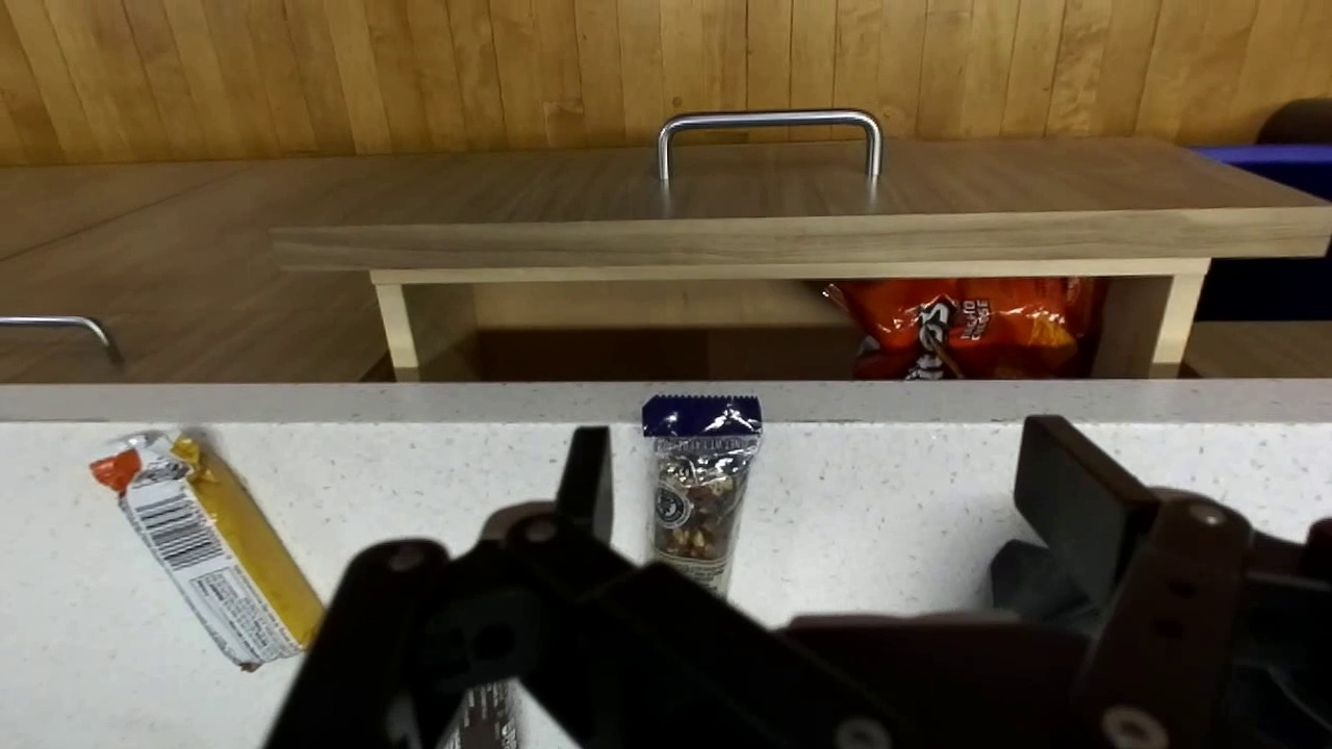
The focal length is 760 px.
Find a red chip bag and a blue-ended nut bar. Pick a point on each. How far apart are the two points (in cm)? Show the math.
Red chip bag: pixel (969, 321), depth ≈ 37.2 cm
Blue-ended nut bar: pixel (698, 511), depth ≈ 29.7 cm
Offset across the image ≈ 15.6 cm
Depth offset = 37.2 - 29.7 = 7.5 cm
Distance = sqrt(offset across the image^2 + depth offset^2) = sqrt(15.6^2 + 7.5^2) = 17.3 cm
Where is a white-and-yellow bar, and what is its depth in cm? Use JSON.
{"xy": [225, 567], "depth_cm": 32.0}
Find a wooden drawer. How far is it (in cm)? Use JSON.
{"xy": [792, 240], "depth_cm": 31.2}
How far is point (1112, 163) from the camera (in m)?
0.37
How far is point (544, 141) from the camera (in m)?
1.10
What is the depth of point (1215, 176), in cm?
33.7
